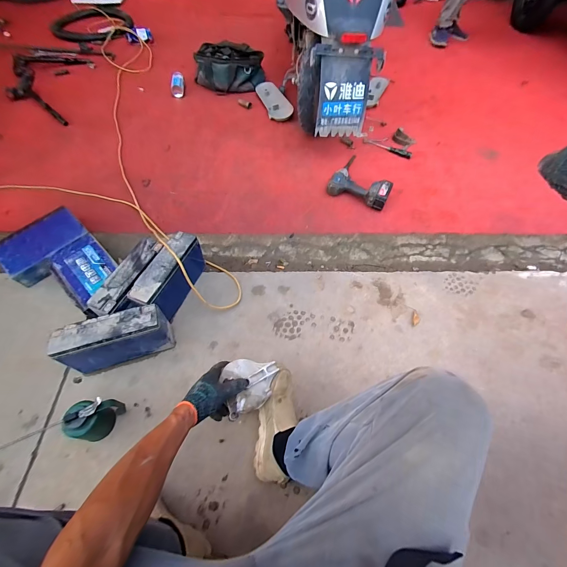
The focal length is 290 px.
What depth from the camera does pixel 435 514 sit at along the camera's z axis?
0.371 metres

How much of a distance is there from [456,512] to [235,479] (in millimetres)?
572

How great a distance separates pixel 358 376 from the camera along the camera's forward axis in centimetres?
91.2

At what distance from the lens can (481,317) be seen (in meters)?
1.050

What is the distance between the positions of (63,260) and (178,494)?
845 mm

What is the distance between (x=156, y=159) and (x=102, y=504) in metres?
1.278

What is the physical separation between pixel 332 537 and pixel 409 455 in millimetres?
146

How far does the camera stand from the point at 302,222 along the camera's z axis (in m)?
1.220

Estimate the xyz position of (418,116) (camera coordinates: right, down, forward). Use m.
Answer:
(0.758, -0.933, 1.623)

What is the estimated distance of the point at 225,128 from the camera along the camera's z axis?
4.953ft

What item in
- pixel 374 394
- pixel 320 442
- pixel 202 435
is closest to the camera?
pixel 374 394

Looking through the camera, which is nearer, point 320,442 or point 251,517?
point 320,442

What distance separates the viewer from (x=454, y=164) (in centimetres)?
140.3

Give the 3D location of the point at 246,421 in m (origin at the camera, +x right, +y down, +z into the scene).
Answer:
(-0.107, 0.402, 0.843)

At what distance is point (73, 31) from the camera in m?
1.792

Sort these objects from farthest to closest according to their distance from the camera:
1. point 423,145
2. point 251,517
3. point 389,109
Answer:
point 389,109 → point 423,145 → point 251,517

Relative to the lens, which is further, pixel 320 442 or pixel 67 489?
pixel 67 489

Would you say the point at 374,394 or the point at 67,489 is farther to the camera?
the point at 67,489

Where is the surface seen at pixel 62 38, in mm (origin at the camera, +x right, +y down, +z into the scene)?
(-1336, -1483, 1753)

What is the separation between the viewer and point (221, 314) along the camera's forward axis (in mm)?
1003

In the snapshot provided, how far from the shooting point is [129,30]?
1941 mm

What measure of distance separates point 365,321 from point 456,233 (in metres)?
0.586

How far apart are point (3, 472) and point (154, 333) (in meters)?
0.576
